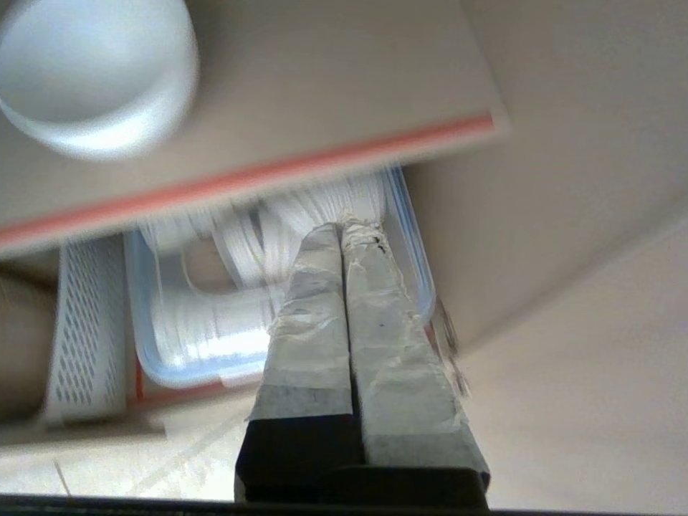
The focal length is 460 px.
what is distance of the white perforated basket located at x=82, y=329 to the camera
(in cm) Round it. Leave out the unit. 53
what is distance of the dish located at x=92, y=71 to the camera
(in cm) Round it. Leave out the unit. 30
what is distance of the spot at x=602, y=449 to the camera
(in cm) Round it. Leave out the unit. 29
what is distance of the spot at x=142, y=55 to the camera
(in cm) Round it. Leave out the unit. 31
